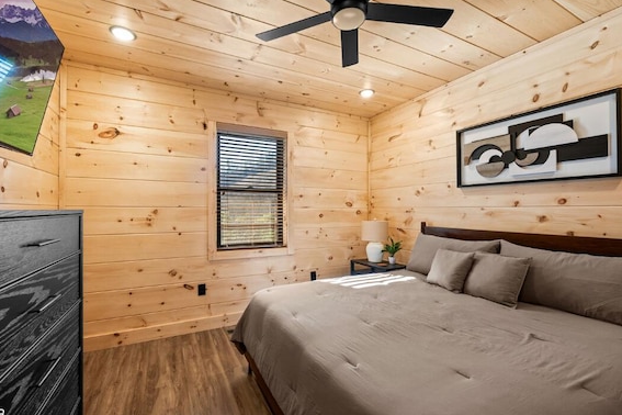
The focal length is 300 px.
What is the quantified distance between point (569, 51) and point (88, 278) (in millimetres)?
4228

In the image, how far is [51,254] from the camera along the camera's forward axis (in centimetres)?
112

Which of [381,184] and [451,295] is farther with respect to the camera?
[381,184]

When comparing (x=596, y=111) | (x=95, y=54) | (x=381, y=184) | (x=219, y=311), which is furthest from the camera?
(x=381, y=184)

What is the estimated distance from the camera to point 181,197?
9.69 feet

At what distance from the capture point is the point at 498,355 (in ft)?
4.17

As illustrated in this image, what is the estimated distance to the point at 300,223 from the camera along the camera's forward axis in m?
3.58

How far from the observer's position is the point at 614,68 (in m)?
1.96

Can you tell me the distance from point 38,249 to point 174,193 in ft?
6.43

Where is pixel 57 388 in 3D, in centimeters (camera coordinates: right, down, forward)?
(-102, 72, 119)

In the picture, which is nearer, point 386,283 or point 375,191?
point 386,283

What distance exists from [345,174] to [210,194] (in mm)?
1737

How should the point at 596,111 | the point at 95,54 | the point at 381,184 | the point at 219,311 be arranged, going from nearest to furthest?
1. the point at 596,111
2. the point at 95,54
3. the point at 219,311
4. the point at 381,184

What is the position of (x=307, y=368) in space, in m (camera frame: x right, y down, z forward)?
(-0.02, 0.70, 1.32)

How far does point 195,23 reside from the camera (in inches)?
78.9

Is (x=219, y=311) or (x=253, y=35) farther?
(x=219, y=311)

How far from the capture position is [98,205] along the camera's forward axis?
2.61m

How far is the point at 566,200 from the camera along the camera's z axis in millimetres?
2207

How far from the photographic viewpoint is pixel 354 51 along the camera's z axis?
6.49 feet

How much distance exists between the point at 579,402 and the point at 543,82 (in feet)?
7.48

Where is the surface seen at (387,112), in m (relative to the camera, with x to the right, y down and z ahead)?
(0.99, -1.23, 3.81)

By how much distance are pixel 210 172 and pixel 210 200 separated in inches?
11.3

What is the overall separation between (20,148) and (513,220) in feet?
11.3
